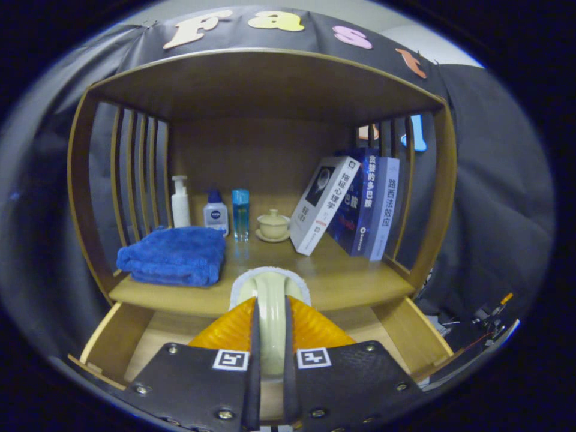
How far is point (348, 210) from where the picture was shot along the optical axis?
0.44 meters

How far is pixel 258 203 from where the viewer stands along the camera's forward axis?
21.38 inches

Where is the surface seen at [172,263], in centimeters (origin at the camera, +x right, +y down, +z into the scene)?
(-17.1, 8.0, 24.8)

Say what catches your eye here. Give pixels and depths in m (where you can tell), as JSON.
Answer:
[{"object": "leaning books", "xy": [346, 201]}, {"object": "folded blue towel", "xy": [174, 255], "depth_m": 0.254}, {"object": "open wooden drawer", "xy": [124, 336]}, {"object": "light wooden countertop", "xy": [358, 276], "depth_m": 0.334}]

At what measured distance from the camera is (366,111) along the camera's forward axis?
36.2 cm

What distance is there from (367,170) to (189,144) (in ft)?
1.50

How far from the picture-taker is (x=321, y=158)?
53.7 cm

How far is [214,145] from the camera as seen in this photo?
0.48 meters

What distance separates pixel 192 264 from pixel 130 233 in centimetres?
16.3

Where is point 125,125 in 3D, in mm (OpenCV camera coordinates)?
(-296, -202, 232)

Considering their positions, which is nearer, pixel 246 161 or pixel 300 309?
pixel 300 309

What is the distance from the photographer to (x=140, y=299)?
0.675 feet

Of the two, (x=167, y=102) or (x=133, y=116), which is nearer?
(x=133, y=116)

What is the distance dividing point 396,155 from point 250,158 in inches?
14.42

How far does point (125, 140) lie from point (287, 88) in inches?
12.25

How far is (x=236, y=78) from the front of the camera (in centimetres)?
22.5

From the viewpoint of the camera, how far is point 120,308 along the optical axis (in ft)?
0.63
